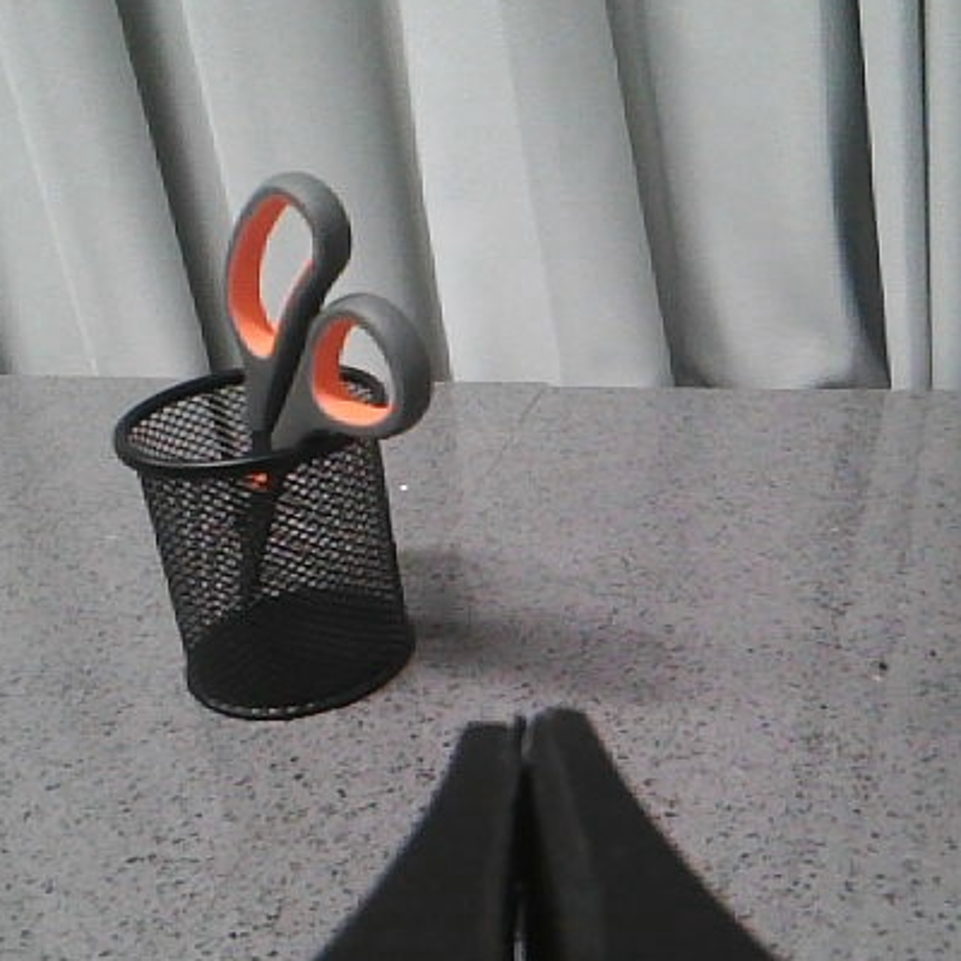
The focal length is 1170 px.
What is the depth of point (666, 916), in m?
0.08
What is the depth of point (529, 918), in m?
0.09
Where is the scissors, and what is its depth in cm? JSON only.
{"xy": [299, 395], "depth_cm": 35.0}
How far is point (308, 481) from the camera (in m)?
0.37
